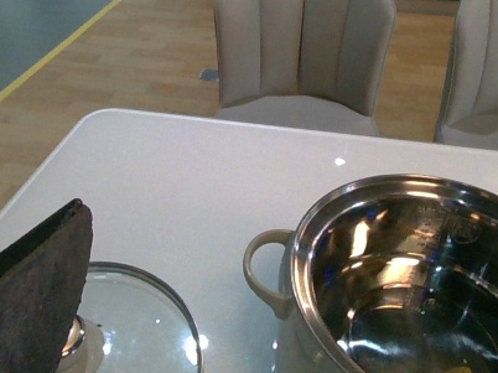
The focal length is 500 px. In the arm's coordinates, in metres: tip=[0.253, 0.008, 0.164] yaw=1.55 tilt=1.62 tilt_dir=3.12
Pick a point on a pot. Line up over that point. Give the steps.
Pot: at (394, 309)
Spot straight below the gripper: below the picture
Offset right in the picture ≈ 0.135 m
Offset up in the picture ≈ 0.245 m
Picture right, in the arm's axes = (cos(yaw), sin(yaw)) = (cos(1.55), sin(1.55)) = (0.021, 1.000)
Picture up, in the arm's axes = (-sin(yaw), cos(yaw)) = (-1.000, 0.021)
Move = offset right × picture right + offset up × picture up = 0.135 × (0.021, 1.000) + 0.245 × (-1.000, 0.021) = (-0.242, 0.140) m
New position = tip + move = (0.253, 0.008) + (-0.242, 0.140) = (0.011, 0.148) m
Distance to move = √((-0.242)² + 0.140²) = 0.280 m
Lined up before the move (within 0.02 m)? 0.280 ≥ 0.02, so no
